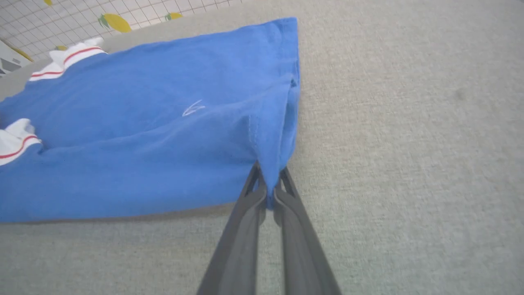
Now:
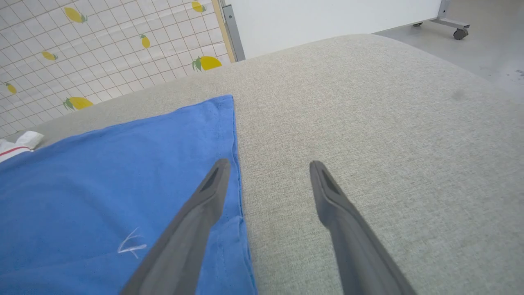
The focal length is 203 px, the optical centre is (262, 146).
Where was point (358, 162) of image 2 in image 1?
[441, 150]
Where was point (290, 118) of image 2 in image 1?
[367, 83]
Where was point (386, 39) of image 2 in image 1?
out of view
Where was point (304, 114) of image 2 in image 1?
[384, 80]
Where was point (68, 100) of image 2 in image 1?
[103, 17]
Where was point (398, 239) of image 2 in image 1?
[465, 238]
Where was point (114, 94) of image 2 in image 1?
[149, 13]
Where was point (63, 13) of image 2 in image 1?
out of view
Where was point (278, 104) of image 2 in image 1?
[353, 61]
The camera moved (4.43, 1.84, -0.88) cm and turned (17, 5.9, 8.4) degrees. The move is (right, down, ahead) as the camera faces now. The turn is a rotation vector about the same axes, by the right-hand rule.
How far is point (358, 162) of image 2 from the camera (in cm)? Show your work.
Same point in image 1: (441, 150)
Lens distortion: small
With the camera's turn undone = (441, 150) rotated by (-17, -5.9, -8.4) degrees = (415, 185)
Shift in x = 415 - 358 = 57 px
Pixels from centre = 415 - 262 = 153 px
Depth = (focal length * move right - pixels from centre * move ahead) / shift = (203 * 4.43 - 153 * (-0.88)) / 57 = (899.29 - (-134.64)) / 57 = 1033.93 / 57 = 18.1 cm
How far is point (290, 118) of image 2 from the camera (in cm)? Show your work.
Same point in image 1: (367, 83)
Lens distortion: small
With the camera's turn undone = (367, 83) rotated by (-17, -5.9, -8.4) degrees = (332, 135)
Shift in x = 332 - 290 = 42 px
Pixels from centre = 332 - 262 = 70 px
Depth = (focal length * move right - pixels from centre * move ahead) / shift = (203 * 4.43 - 70 * (-0.88)) / 42 = (899.29 - (-61.6)) / 42 = 960.89 / 42 = 22.9 cm
